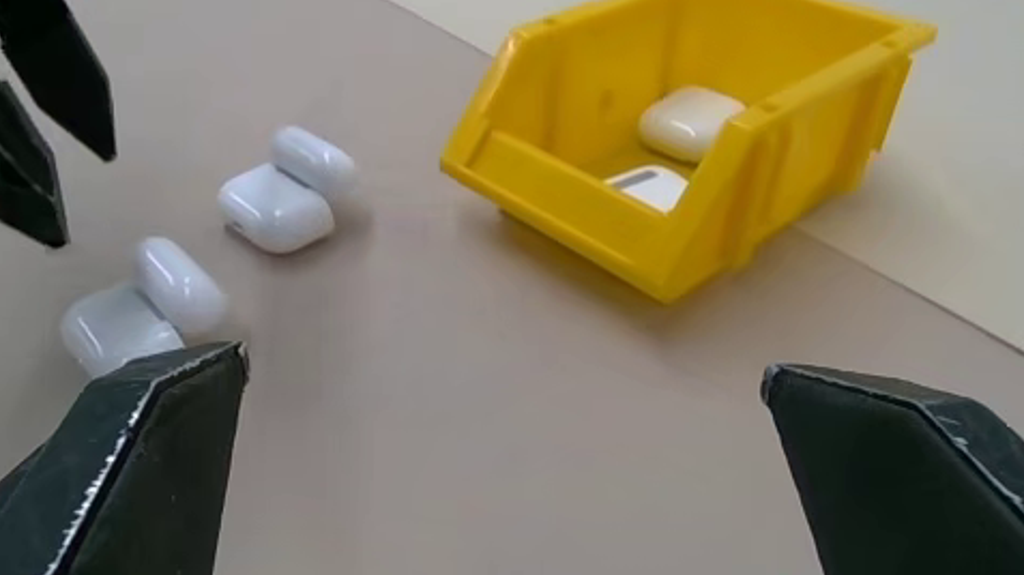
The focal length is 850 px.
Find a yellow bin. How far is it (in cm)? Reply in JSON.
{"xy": [780, 153], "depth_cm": 29.5}
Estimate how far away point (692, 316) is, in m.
0.31
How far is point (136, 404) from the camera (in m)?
0.07
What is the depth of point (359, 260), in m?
0.34
